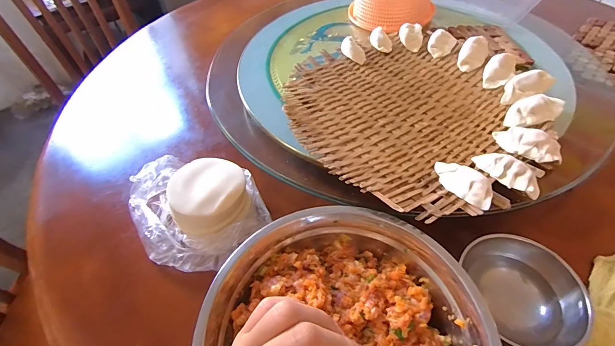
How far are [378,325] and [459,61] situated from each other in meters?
0.440

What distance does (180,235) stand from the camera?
385 mm

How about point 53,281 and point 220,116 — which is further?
point 220,116

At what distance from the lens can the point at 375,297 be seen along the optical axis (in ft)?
1.037

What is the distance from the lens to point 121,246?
1.320ft

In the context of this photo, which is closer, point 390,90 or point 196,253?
point 196,253

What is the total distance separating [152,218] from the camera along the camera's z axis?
15.87 inches

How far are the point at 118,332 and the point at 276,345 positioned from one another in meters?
0.270

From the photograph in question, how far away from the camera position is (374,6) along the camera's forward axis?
0.639 m

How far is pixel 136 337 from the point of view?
1.097ft

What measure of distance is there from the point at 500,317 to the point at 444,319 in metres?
0.059

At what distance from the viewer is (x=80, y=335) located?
1.092 ft

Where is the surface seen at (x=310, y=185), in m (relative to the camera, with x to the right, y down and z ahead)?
(0.004, 0.016, 0.409)

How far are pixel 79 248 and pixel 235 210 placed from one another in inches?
7.94

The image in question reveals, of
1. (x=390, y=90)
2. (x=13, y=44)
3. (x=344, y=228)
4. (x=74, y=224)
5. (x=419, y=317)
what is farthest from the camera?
(x=13, y=44)

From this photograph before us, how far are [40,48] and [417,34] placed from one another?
147.4 cm

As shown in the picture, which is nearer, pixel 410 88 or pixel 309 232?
pixel 309 232

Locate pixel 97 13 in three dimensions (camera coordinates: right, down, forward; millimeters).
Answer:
(-811, -615, 1252)

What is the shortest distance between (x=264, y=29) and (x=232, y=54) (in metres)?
0.114

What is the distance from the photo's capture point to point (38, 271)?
38.0 centimetres

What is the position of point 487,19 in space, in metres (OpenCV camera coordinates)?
(0.370, -0.315, 0.667)

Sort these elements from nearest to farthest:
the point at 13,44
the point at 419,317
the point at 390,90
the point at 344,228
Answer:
the point at 419,317, the point at 344,228, the point at 390,90, the point at 13,44

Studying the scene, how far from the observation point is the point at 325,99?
48.4 centimetres
